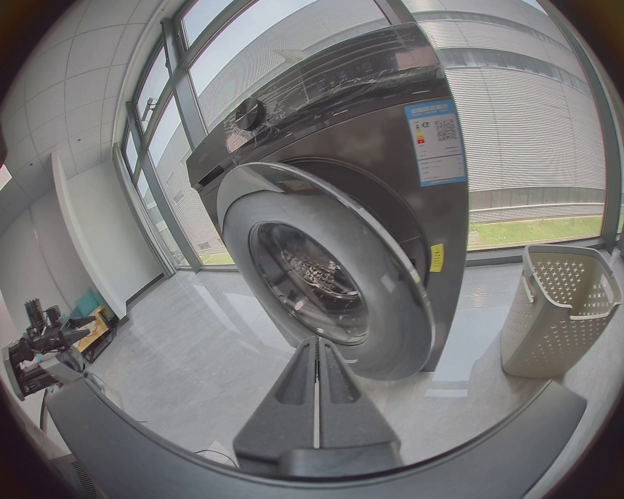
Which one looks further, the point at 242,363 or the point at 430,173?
the point at 242,363

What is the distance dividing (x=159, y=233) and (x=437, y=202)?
3.783 meters

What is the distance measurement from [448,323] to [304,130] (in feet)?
1.515

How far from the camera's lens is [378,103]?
16.4cm

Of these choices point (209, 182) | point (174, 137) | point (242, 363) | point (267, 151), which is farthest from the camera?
point (174, 137)

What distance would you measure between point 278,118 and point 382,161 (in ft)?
0.558

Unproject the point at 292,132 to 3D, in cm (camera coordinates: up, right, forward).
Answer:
(17.9, -3.1, 22.6)

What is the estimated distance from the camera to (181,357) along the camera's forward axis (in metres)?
0.807

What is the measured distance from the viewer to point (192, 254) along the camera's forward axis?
211.1 centimetres

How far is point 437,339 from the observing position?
32.4cm

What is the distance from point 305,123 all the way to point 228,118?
0.179 m

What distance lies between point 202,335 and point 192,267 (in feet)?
5.208

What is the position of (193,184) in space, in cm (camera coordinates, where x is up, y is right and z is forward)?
(17.7, -32.3, 38.3)

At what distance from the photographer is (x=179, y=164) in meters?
1.358

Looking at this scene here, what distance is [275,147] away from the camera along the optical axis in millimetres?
251

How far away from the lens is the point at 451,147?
15.6 centimetres

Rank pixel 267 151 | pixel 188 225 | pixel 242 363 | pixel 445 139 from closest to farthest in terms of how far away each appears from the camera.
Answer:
1. pixel 445 139
2. pixel 267 151
3. pixel 242 363
4. pixel 188 225

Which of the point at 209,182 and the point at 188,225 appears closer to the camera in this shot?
the point at 209,182

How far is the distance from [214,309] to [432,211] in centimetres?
148.6

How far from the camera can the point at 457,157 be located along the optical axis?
15.9cm

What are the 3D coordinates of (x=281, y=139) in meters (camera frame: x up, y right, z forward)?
(0.176, -0.050, 0.239)

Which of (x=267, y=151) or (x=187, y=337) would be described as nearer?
(x=267, y=151)

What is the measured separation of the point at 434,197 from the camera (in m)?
0.199
